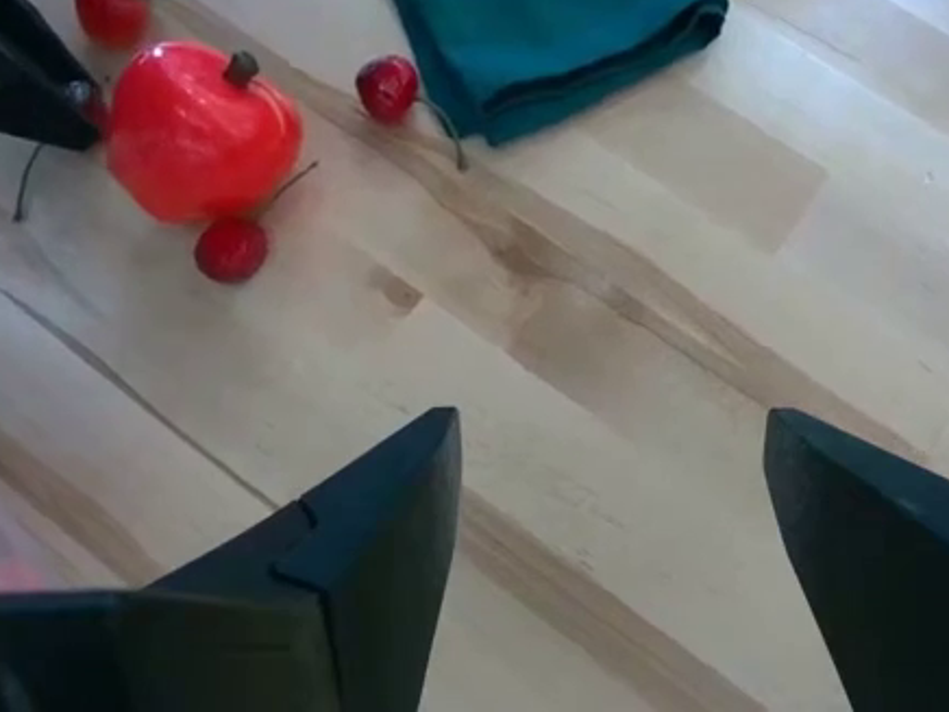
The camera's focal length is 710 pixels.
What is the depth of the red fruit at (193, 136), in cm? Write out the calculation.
Physical span ~ 5.1 cm
Opposite edges: (139, 203), (239, 82)
Span in the image = sqrt((239 - 139)**2 + (203 - 82)**2) = 157 px
Distance from the camera = focal length * physical span / span in the image = 710 * 5.1 / 157 = 23.1 cm
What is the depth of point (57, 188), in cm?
26.0
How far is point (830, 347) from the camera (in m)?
0.254
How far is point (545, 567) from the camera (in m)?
0.229
